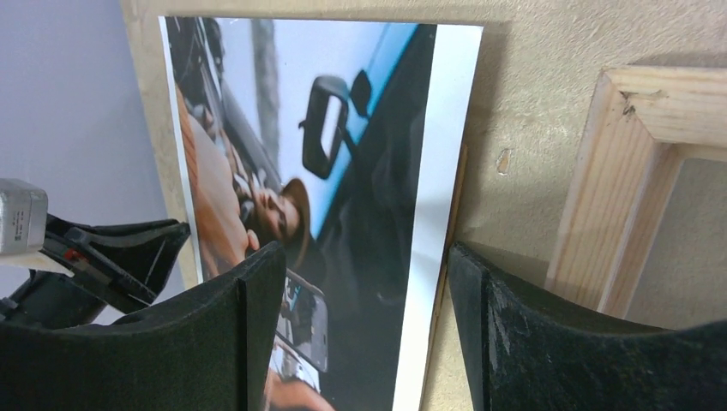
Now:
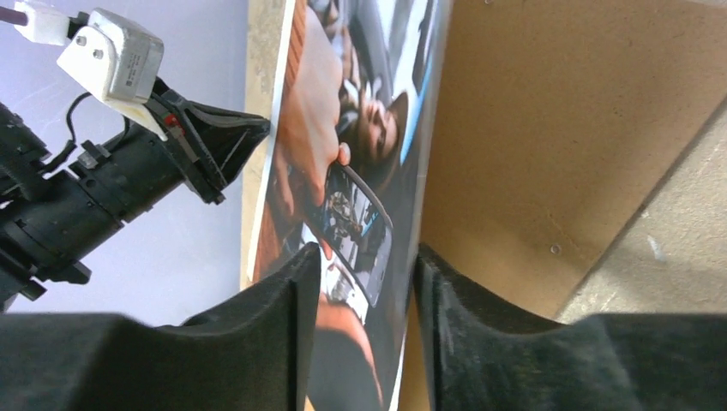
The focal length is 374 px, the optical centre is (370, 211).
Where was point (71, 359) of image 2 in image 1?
on the gripper
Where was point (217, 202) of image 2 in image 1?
hidden
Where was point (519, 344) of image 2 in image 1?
on the gripper
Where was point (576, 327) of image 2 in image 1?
on the gripper
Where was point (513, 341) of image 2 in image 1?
on the gripper
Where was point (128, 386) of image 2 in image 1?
on the gripper
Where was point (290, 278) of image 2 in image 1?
on the gripper
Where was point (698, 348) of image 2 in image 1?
on the gripper
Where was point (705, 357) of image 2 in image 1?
on the gripper
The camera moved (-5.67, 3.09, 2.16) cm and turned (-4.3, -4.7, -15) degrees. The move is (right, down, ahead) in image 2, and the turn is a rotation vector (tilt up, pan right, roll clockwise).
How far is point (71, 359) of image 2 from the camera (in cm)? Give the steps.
Match in image 1: it moves with the camera, so can't triangulate
Depth: about 3.2 cm
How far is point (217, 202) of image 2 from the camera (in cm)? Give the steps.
Match in image 1: hidden, so can't triangulate
Depth: about 32.4 cm
